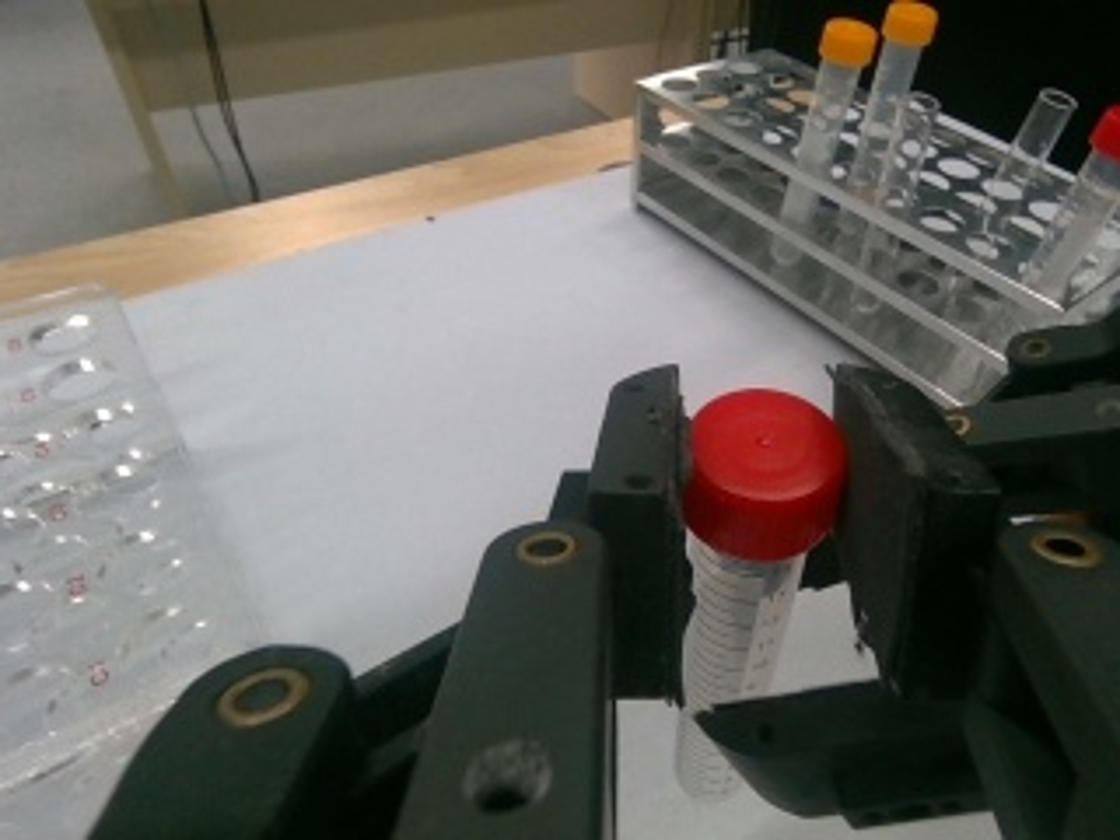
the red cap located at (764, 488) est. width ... 0.017 m
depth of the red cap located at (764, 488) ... 0.079 m
